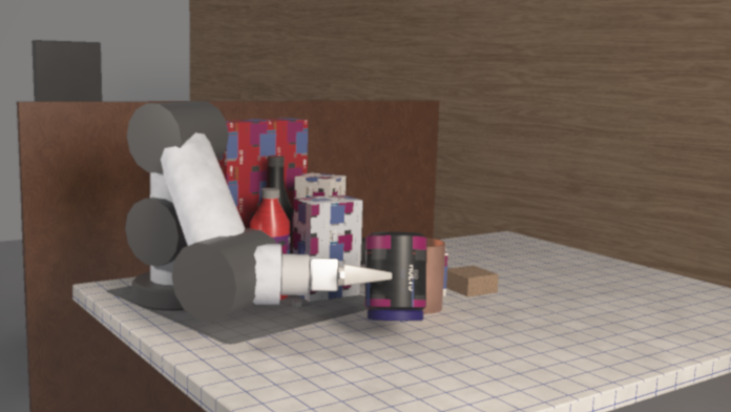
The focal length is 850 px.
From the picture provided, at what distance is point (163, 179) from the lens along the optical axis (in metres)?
1.335

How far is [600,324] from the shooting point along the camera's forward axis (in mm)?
1352

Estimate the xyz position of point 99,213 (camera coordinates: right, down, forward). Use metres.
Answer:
(-0.564, 0.017, 1.785)

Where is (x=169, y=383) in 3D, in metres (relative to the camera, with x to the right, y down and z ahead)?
(-0.452, 0.408, 1.942)

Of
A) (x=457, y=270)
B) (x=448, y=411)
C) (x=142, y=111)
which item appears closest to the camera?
(x=448, y=411)

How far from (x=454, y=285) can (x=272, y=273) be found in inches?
18.14

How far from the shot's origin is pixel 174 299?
4.390 ft

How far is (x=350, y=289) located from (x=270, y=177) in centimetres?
24.1

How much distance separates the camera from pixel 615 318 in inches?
54.46

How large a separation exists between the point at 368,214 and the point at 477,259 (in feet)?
1.597

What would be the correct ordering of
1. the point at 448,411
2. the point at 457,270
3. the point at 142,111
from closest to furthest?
the point at 448,411
the point at 142,111
the point at 457,270

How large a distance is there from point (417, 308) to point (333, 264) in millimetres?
133

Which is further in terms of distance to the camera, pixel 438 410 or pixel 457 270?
pixel 457 270

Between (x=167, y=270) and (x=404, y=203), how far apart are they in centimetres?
99.9

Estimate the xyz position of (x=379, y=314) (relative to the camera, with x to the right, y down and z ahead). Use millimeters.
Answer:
(20, 152, 1180)

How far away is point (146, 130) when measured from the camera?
131.4 cm

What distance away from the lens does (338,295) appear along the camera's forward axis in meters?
1.447

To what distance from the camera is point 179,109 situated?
1309 mm

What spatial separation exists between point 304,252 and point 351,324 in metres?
0.174

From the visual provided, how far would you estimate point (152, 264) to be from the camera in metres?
1.346

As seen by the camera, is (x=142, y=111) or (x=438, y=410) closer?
(x=438, y=410)

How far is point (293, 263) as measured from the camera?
46.37 inches
